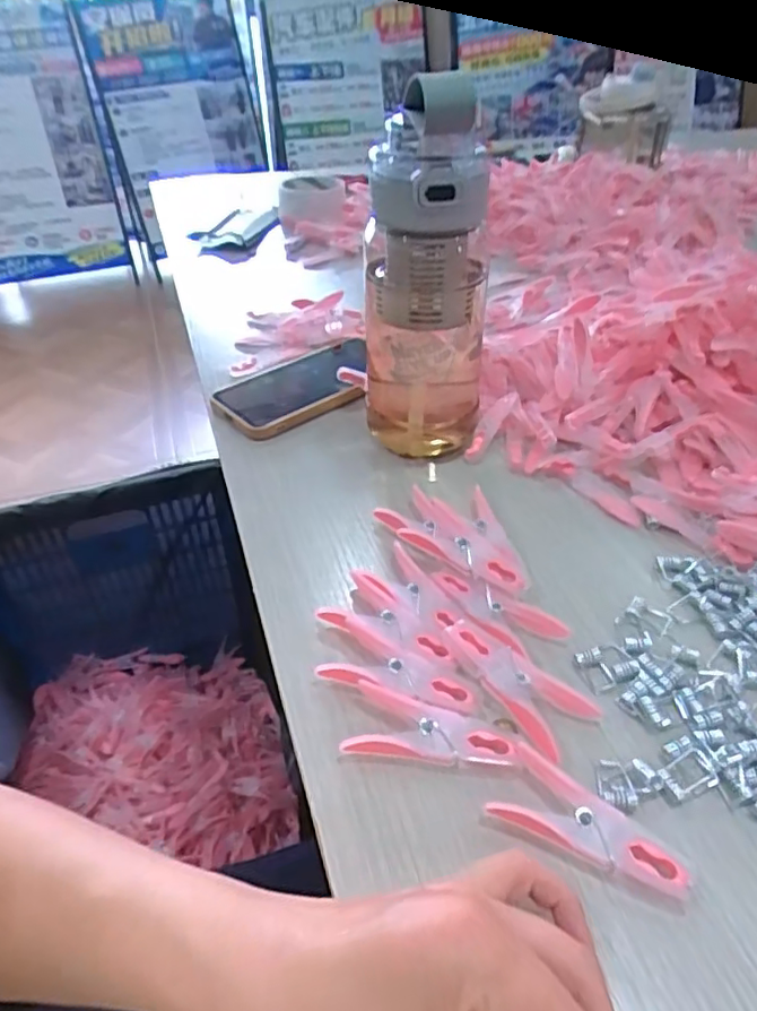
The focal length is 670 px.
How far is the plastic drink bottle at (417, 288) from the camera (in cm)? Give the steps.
Edges: (430, 72), (420, 458)
Actual size ≈ 24.6 cm
Size in the image = √((430 − 420)² + (458 − 72)²) = 386 px
Depth = focal length × actual size ÷ size in the image = 670 × 24.6 ÷ 386 = 42.7 cm
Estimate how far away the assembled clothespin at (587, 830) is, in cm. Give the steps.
Edges: (489, 802), (683, 898)
Actual size ≈ 8.8 cm
Size in the image = √((683 − 489)² + (898 − 802)²) = 216 px
Depth = focal length × actual size ÷ size in the image = 670 × 8.8 ÷ 216 = 27.3 cm
